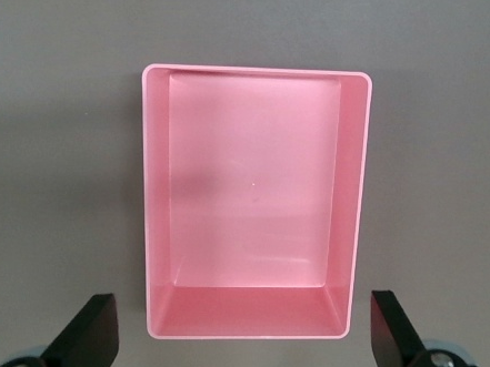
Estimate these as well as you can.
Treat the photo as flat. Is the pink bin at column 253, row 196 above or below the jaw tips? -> above
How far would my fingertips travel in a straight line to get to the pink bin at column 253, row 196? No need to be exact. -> approximately 41 centimeters
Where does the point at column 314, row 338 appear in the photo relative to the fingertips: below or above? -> below
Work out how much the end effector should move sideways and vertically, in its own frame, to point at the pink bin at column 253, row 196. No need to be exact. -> left 1 centimeter; down 6 centimeters
